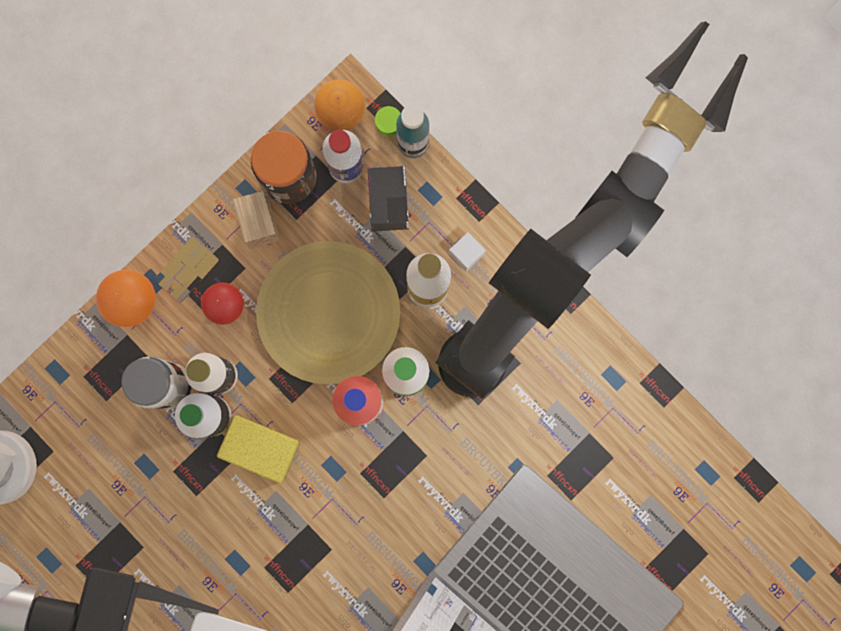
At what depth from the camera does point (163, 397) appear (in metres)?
1.474

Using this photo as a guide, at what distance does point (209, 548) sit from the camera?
1.594 meters

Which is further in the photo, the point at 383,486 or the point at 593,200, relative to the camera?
the point at 383,486

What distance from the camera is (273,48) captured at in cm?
249.9

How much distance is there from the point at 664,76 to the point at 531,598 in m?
0.746

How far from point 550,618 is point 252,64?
1.472 meters

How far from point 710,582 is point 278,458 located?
648mm

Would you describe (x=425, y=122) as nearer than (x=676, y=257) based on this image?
Yes

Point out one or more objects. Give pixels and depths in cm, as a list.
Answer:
- card [186, 269]: 163.3 cm
- sponge [258, 449]: 157.0 cm

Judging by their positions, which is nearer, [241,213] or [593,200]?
[593,200]

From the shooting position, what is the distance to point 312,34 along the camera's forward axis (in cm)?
250.2

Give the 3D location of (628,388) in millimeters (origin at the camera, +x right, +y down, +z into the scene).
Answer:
(305, 107, 1618)

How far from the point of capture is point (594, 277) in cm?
244.9

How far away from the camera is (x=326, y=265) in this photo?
5.339ft

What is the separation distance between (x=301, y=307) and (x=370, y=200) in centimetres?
18.9

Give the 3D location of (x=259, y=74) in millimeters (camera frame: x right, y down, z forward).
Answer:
(-365, -545, 2493)

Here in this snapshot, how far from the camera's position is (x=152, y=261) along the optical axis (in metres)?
1.635

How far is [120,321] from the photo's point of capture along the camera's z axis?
61.71 inches
